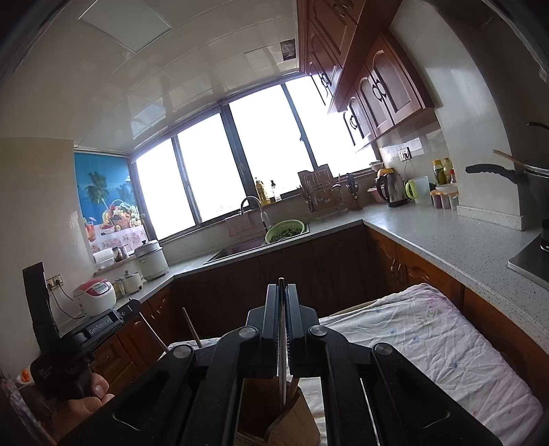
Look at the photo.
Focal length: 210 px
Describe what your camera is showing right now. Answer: A kitchen with dark wooden cabinets, a long grey counter, a sink under bright windows and a pale cloth spread out below, with black gripper parts in the foreground.
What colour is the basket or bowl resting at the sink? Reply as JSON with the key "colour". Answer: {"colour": "green"}
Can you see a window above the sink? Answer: Yes, there is one.
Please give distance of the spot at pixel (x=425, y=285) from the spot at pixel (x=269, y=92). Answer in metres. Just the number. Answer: 2.18
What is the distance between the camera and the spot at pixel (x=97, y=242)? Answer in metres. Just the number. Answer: 1.40
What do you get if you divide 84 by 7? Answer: Dividing 84 by 7 gives 12.
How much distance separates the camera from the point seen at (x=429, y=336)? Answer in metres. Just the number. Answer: 0.29
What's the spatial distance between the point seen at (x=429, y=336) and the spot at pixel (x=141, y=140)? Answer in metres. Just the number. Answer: 2.84
